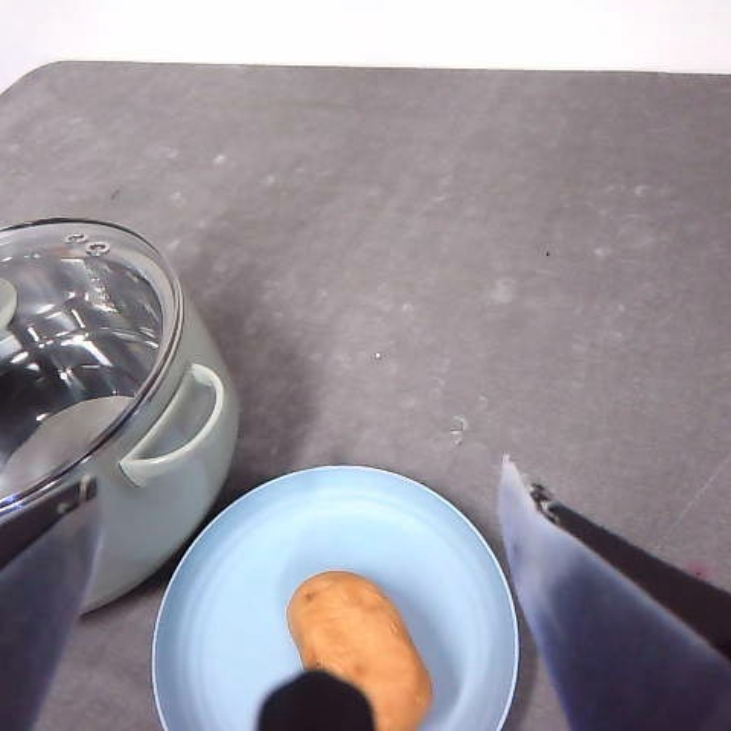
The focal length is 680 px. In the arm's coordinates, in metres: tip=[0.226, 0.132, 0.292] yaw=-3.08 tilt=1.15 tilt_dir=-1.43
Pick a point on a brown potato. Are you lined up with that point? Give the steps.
Brown potato: at (347, 631)
Where the gripper would land if it went straight down: below the picture
Gap right in the picture ~ -0.013 m
Gap up in the picture ~ 0.067 m
Picture right, in the arm's axes = (cos(yaw), sin(yaw)) = (cos(-3.08), sin(-3.08)) = (-0.998, -0.062)
Picture up, in the arm's axes = (-sin(yaw), cos(yaw)) = (0.062, -0.998)
Move = gap right * picture right + gap up * picture up = -0.013 * (-0.998, -0.062) + 0.067 * (0.062, -0.998) = (0.017, -0.066) m
New position = tip + move = (0.226, 0.132) + (0.017, -0.066) = (0.243, 0.066) m
Distance to move = sqrt(0.017**2 + (-0.066)**2) = 0.068 m
Lined up (within 0.02 m)? 0.068 >= 0.02, so no
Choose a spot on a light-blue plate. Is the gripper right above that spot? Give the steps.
Light-blue plate: at (375, 524)
Where the gripper would land if it went straight down: below the picture
Gap right in the picture ~ 0.002 m
Gap up in the picture ~ 0.152 m
Picture right, in the arm's axes = (cos(yaw), sin(yaw)) = (cos(-3.08), sin(-3.08)) = (-0.998, -0.062)
Picture up, in the arm's axes = (-sin(yaw), cos(yaw)) = (0.062, -0.998)
Move = gap right * picture right + gap up * picture up = 0.002 * (-0.998, -0.062) + 0.152 * (0.062, -0.998) = (0.007, -0.152) m
New position = tip + move = (0.226, 0.132) + (0.007, -0.152) = (0.233, -0.020) m
Distance to move = sqrt(0.007**2 + (-0.152)**2) = 0.152 m
Lined up (within 0.02 m)? 0.152 >= 0.02, so no
